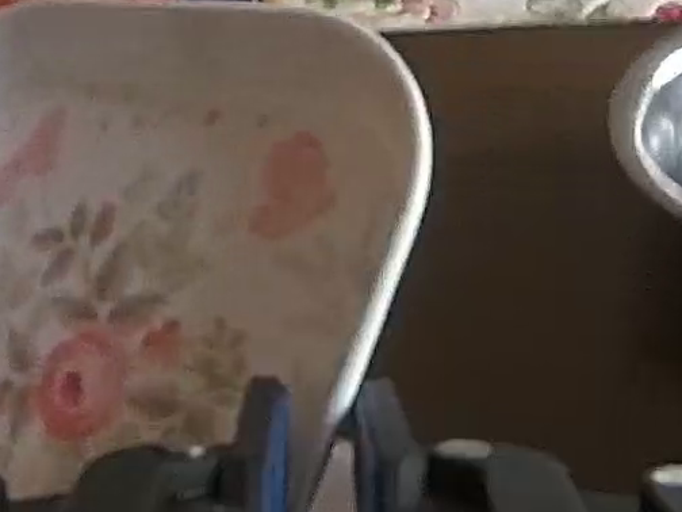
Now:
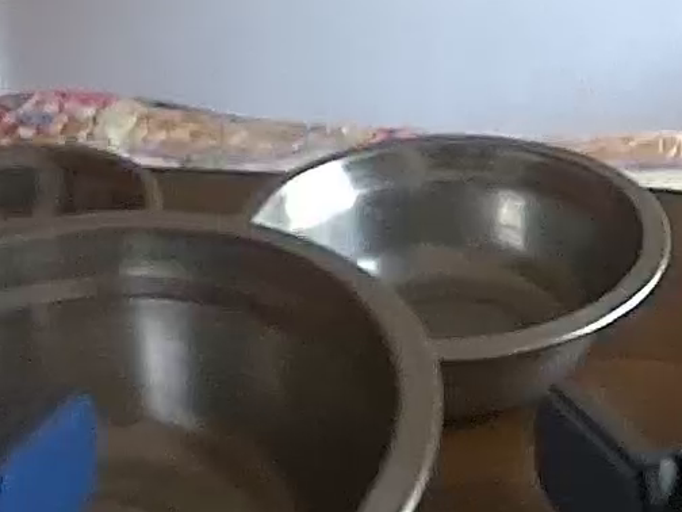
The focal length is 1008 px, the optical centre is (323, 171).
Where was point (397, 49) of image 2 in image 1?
out of view
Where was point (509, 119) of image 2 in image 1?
out of view
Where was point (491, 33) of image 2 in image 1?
out of view
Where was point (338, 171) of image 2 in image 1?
out of view
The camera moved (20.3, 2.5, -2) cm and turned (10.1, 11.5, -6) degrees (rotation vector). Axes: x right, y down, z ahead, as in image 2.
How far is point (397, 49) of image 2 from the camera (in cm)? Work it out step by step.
In image 1: out of view, so can't triangulate
Depth ≈ 204.7 cm
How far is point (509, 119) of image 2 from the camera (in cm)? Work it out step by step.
In image 1: out of view, so can't triangulate
Depth ≈ 202.6 cm
